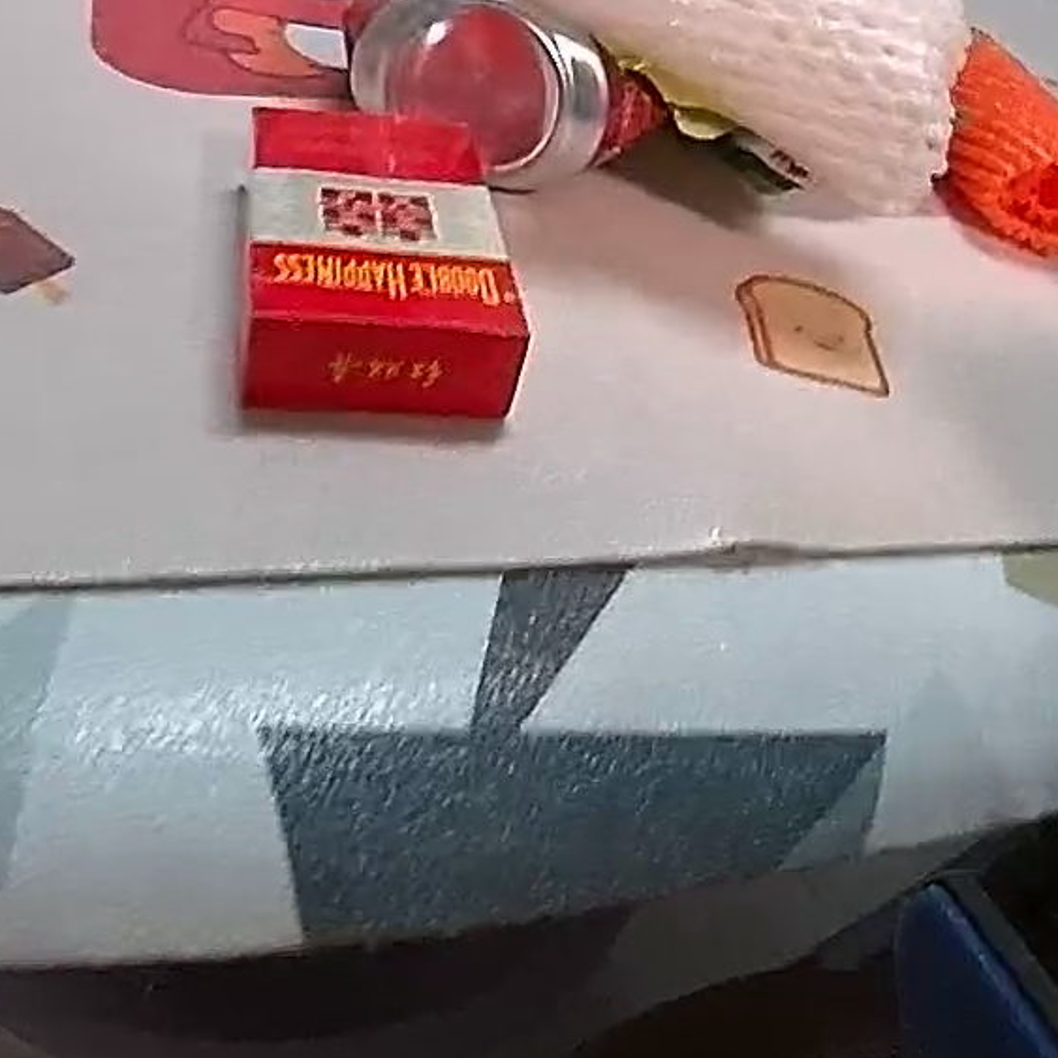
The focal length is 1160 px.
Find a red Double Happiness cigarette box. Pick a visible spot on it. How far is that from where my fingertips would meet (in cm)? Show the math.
Where the fingertips would meet: at (428, 861), depth ≈ 13.1 cm
Red Double Happiness cigarette box: at (380, 271), depth ≈ 23.0 cm
Ahead = object depth - fingertip depth = 23.0 - 13.1 = 9.9 cm
Right of the fingertips ≈ -1.0 cm
Down from the fingertips ≈ -9.3 cm
Distance = sqrt(ahead^2 + right^2 + down^2) = sqrt(9.9^2 + (-1.0)^2 + (-9.3)^2) = 13.6 cm
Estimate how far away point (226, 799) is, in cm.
18.1
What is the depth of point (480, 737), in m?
0.196
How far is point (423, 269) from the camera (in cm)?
23.3
